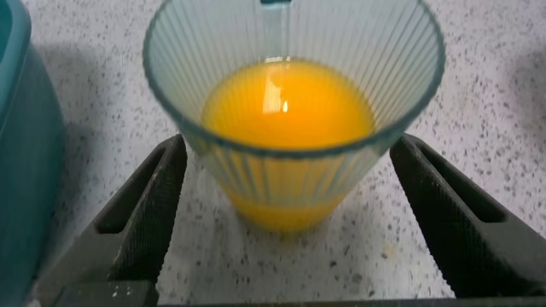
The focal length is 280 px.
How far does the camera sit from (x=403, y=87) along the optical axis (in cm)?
9.0

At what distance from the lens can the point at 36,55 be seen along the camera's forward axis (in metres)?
0.147

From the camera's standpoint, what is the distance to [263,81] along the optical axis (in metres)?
0.129

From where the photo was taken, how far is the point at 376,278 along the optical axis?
143mm

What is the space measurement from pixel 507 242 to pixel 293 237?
0.100 m

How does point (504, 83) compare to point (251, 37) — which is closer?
point (251, 37)

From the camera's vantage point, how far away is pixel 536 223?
153 millimetres

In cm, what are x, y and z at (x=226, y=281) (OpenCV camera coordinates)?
(-2.2, 6.8, 14.5)

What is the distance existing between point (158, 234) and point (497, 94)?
0.239 metres

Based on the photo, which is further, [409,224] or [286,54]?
[409,224]

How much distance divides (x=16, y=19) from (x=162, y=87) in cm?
11.4

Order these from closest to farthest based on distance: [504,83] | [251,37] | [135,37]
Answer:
[251,37]
[504,83]
[135,37]

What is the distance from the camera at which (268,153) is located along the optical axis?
0.058 m

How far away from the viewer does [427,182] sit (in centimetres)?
9.4

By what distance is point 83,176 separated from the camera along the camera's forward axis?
178 millimetres

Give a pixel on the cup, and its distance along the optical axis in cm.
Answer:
[290, 184], 7.2 cm

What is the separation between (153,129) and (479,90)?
0.237 meters

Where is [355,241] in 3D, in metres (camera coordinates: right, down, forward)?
(0.049, 0.049, 0.152)
